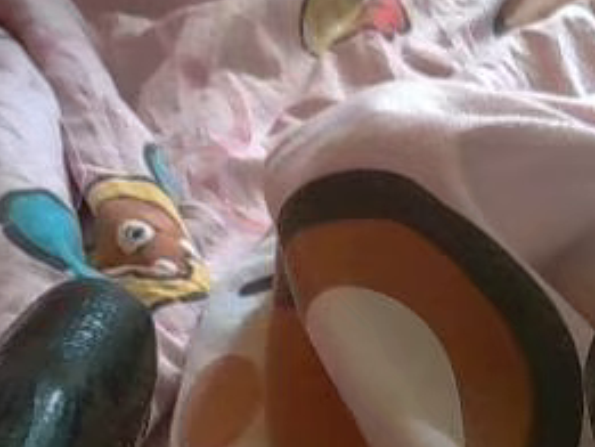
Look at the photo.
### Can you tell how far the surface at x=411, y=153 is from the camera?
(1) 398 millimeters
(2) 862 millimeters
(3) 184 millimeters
3

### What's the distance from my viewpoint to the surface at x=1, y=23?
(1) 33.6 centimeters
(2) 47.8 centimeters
2

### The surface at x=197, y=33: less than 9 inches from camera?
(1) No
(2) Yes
1

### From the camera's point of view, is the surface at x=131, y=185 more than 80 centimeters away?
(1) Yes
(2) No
2

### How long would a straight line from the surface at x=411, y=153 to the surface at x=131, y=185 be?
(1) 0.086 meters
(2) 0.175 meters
2

